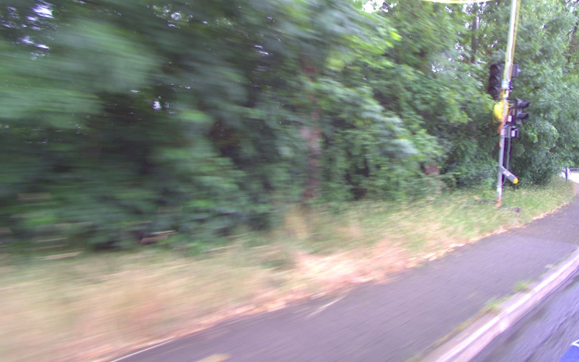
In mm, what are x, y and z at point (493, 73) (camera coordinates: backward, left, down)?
(-9663, -5528, -2793)

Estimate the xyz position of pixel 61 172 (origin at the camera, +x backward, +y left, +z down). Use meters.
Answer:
(-4.15, 2.59, -0.09)

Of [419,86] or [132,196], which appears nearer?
[132,196]

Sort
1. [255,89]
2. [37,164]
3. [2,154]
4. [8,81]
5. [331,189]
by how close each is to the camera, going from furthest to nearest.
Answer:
[331,189], [255,89], [37,164], [2,154], [8,81]

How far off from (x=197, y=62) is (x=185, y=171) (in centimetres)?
117

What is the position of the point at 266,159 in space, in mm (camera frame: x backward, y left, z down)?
(-6269, 393, -352)

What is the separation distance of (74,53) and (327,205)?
16.3ft

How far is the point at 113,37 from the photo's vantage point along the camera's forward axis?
7.84ft

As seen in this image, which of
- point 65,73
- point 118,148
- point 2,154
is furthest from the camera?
point 118,148

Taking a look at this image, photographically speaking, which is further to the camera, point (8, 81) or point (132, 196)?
point (132, 196)

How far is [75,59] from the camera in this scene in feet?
8.24

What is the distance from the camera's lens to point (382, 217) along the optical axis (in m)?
6.02

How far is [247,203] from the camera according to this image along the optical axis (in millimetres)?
5510

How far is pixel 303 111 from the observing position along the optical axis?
569cm

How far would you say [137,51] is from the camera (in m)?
2.67

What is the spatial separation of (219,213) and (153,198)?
0.95 m

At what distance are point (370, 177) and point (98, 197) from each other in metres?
4.93

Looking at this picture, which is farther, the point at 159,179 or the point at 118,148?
the point at 118,148

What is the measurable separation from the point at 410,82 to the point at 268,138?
12.0 feet

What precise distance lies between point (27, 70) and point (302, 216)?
179 inches

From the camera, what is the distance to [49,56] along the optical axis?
258 cm

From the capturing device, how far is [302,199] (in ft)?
21.4

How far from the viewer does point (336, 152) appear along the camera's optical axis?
21.7ft
